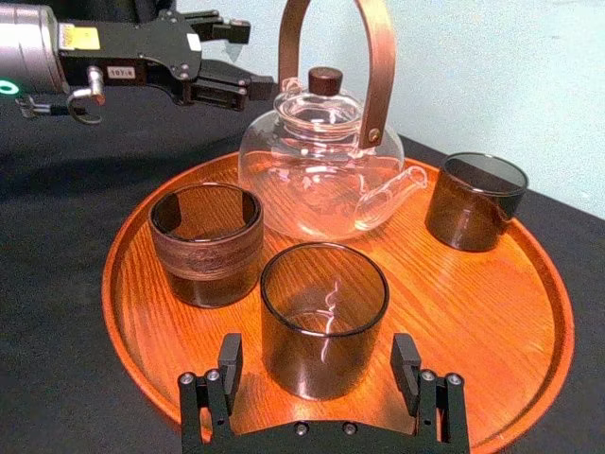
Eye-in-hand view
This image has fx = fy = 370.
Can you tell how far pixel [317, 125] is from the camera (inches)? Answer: 10.7in
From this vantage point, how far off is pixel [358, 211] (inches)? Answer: 10.9in
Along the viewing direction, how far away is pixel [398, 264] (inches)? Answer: 11.5in
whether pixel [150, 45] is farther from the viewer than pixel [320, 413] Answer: yes
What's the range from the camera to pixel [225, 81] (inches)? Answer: 11.0in
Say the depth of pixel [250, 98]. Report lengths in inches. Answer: 11.7in
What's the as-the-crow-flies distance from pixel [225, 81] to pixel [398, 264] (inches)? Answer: 7.6in
